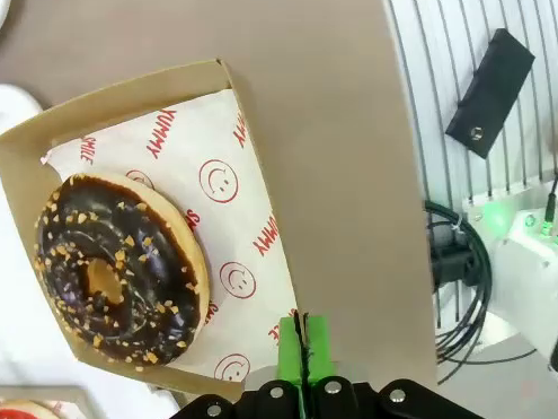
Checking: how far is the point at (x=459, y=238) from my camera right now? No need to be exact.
47 cm

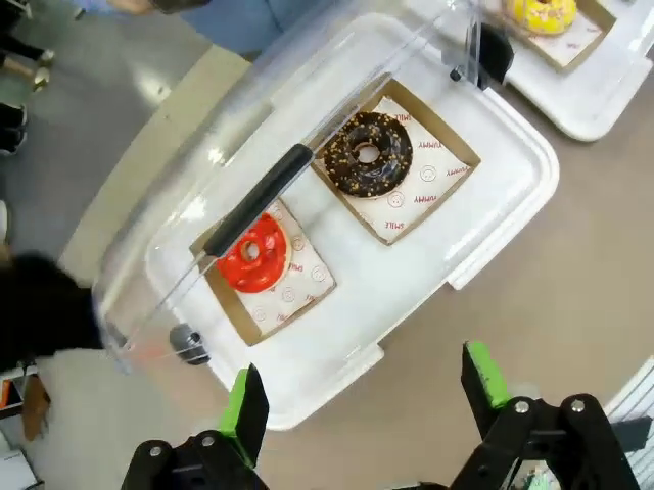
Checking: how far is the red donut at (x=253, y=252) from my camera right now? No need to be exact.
41 cm

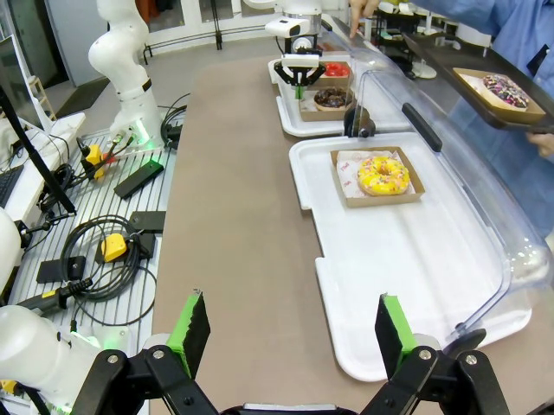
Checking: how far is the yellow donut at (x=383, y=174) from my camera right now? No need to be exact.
53 cm

